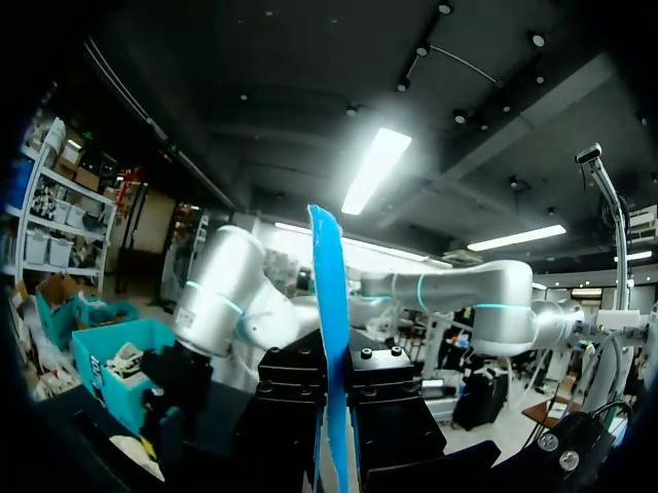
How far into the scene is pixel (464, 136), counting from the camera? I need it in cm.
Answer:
173.2 centimeters
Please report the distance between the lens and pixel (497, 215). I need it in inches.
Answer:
107.2 inches
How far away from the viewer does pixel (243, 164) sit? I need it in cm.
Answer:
342.1 centimeters
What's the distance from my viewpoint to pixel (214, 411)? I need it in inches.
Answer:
17.2 inches
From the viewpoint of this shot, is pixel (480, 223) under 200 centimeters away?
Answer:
no
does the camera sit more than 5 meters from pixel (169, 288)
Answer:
no
